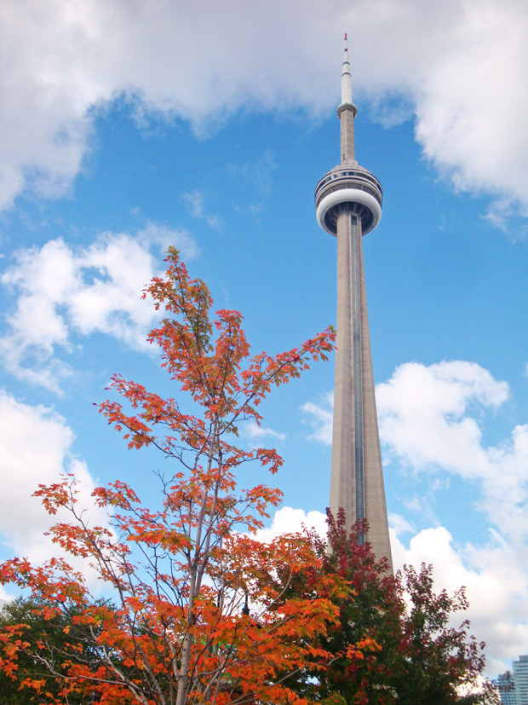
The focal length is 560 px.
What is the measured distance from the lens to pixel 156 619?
26.5ft

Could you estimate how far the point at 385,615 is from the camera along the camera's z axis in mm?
15297

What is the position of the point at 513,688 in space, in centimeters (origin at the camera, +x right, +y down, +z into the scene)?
(626, 844, 1413)

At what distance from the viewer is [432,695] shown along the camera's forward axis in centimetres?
1424

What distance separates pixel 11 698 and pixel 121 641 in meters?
20.5

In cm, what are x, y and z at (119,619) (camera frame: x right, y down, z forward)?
(-202, 373, 787)

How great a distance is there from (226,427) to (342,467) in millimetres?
55459

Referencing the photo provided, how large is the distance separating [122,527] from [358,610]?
916 cm

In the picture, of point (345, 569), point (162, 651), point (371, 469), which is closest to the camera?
point (162, 651)

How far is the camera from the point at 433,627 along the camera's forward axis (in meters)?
15.5

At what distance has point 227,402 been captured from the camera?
972 centimetres

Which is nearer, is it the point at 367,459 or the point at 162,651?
the point at 162,651

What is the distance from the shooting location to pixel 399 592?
1694 centimetres

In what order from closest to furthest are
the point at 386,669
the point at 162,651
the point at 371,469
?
1. the point at 162,651
2. the point at 386,669
3. the point at 371,469

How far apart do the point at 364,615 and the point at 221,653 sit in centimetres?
837

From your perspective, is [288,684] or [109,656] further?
[288,684]

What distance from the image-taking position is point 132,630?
7.57m

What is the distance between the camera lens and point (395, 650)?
535 inches

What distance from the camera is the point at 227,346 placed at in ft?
32.0

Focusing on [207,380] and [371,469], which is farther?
[371,469]

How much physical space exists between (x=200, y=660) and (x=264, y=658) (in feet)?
5.21

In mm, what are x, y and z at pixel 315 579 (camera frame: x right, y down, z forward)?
(1194, 5251, 13031)

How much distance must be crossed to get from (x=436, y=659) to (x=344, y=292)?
61110mm
